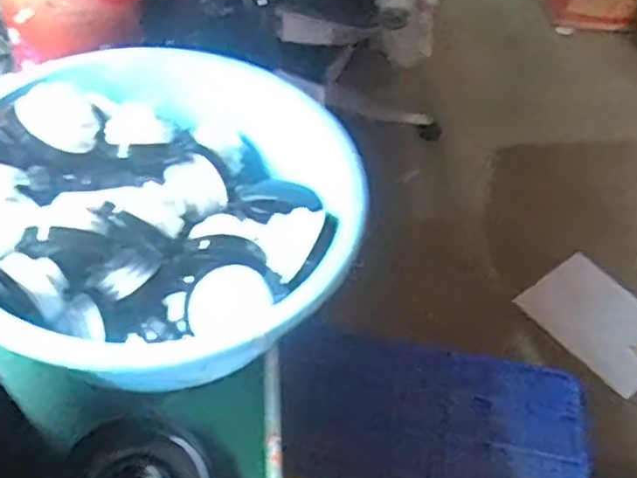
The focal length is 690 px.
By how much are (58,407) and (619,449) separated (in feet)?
3.941

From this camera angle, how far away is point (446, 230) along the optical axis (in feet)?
6.115

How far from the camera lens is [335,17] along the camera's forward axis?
1.485m

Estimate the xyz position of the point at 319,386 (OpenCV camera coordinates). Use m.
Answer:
(0.001, 0.222, 1.027)

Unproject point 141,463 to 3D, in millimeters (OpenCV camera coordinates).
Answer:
(-145, 185, 557)

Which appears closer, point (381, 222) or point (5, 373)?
point (5, 373)

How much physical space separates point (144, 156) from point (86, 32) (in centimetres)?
21.9

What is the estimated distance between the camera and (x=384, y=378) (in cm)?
107.7

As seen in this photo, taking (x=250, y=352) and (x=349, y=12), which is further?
(x=349, y=12)

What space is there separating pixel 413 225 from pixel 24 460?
4.312ft

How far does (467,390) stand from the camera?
1095 millimetres

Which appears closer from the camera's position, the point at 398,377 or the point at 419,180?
the point at 398,377

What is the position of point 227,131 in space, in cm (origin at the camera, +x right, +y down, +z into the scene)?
(-9.6, -11.3, 72.6)

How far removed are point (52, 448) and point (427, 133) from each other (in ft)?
5.200

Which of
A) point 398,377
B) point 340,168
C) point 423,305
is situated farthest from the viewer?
point 423,305

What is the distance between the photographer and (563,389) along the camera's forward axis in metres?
1.111

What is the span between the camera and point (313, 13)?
58.73 inches

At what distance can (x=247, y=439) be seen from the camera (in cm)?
57.2

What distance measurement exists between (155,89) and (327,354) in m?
0.518

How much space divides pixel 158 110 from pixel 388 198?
3.549ft

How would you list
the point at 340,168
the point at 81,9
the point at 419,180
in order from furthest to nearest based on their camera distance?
1. the point at 419,180
2. the point at 81,9
3. the point at 340,168

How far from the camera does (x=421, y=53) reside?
1.493m

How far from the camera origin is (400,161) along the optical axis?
6.193ft
